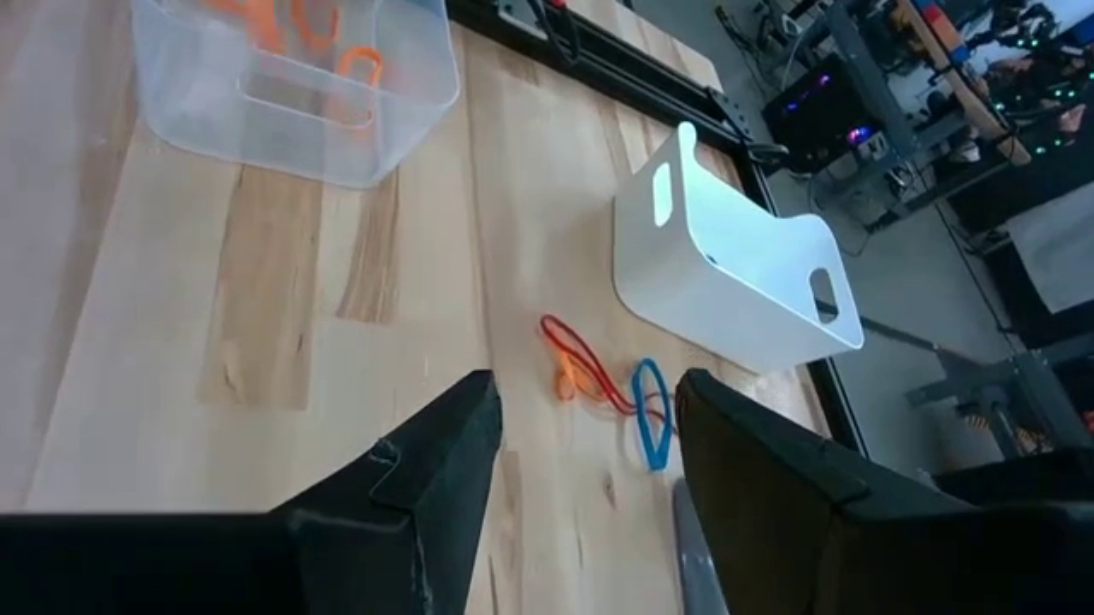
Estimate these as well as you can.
Operator: So how far away from us is the white basket @ x=715, y=265 in this picture?
Robot: 35.1 cm
Operator: Could you tell me the width of the white basket @ x=715, y=265?
Robot: 21.2 cm
